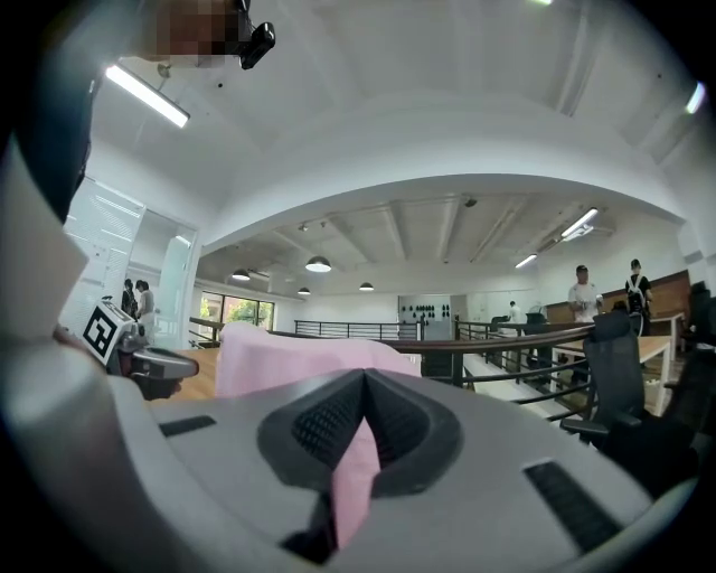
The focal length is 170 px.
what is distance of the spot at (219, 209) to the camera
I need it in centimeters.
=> 243.4 cm
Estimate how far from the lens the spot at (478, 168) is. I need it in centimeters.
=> 100.5 cm
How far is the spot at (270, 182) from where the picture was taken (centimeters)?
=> 189.6 cm
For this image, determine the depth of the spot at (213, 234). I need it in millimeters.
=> 2221 mm
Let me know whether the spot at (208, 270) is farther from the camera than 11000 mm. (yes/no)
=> no
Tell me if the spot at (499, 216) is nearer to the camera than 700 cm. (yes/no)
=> yes
